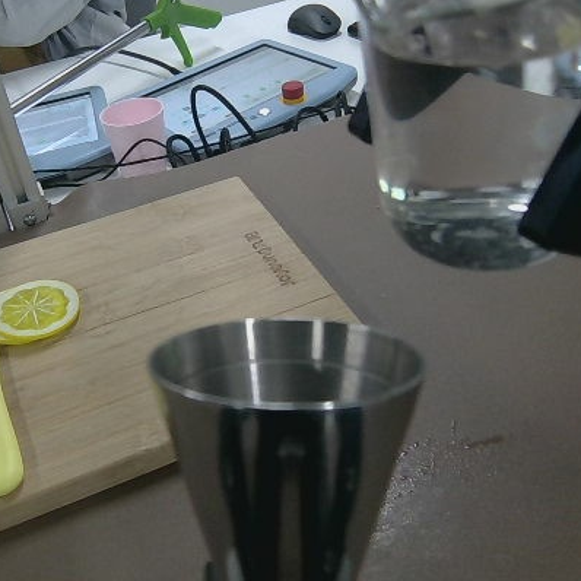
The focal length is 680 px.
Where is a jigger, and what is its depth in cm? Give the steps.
Location: (288, 413)
Endpoints: (175, 449), (399, 449)
Span in pixels = 399 - 175 = 224 px
True span ≈ 3.2 cm
Distance = focal length · true span / span in pixels = 680 · 3.2 / 224 = 9.7 cm
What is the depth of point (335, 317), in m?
0.421
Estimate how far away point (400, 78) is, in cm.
13.2
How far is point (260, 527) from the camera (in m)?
0.095
